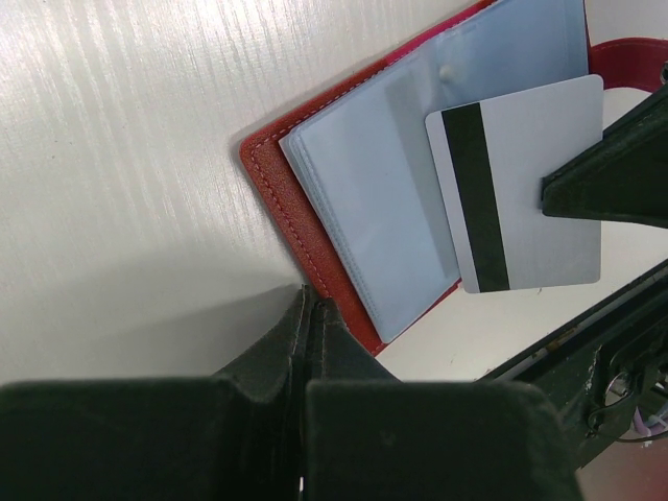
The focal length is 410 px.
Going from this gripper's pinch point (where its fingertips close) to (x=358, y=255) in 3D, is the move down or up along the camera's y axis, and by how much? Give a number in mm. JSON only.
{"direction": "up", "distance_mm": 19}

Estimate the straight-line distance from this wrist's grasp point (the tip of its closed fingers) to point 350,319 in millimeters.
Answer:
16

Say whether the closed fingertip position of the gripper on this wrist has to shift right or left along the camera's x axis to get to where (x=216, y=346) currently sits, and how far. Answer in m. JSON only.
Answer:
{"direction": "left", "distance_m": 0.035}

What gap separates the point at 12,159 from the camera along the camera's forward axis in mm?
99

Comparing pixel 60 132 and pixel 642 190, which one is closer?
pixel 60 132

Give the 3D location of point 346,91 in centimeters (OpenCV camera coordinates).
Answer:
(0.3, -5.3, 13.2)

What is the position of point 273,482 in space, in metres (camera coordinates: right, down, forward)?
(-0.010, 0.035, 0.062)

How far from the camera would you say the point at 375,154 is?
0.452ft

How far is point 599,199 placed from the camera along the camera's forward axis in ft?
0.447

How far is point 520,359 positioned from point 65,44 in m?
0.252

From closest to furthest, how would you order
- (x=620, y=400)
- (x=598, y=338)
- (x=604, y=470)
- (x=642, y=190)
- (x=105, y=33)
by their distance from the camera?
(x=105, y=33) < (x=642, y=190) < (x=598, y=338) < (x=620, y=400) < (x=604, y=470)

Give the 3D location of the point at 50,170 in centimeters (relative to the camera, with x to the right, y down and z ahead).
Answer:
(-7.3, -2.2, 10.3)

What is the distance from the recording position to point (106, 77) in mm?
103

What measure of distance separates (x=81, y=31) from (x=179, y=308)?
0.079 m

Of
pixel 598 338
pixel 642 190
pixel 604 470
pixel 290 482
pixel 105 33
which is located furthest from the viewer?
pixel 604 470

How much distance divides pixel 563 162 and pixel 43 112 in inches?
6.09

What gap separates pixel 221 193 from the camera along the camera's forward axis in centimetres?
12.6

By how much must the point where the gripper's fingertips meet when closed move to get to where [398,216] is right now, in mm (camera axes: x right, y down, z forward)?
(29, -33, 1)

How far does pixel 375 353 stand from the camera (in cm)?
17.3

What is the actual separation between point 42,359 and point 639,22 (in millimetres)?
281

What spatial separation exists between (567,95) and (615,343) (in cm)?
23.3

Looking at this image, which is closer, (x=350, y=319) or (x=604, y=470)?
(x=350, y=319)

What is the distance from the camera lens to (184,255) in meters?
0.126

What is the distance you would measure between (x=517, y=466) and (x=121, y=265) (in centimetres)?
11.7

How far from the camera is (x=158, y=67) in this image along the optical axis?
10.8 cm

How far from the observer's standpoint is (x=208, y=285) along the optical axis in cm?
13.2

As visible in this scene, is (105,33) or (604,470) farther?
(604,470)
